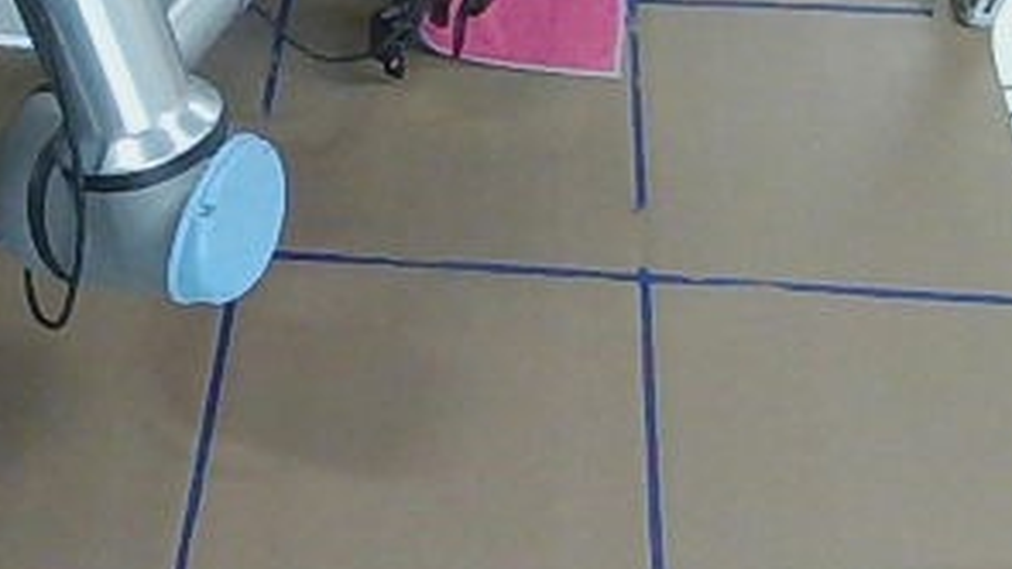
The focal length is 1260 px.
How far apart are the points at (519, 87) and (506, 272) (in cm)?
25.6
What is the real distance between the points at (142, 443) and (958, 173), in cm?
87.0
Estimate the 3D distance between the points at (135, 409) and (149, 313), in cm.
10.6
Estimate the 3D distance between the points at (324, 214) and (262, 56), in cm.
23.7
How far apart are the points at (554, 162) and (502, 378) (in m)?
0.273
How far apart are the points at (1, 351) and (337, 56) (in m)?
0.494
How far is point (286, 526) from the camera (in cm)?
108.5
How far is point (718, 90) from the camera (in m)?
1.384
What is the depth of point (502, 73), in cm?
139.2
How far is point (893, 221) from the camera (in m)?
1.274
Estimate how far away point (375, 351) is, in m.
1.184
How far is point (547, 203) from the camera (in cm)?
129.1
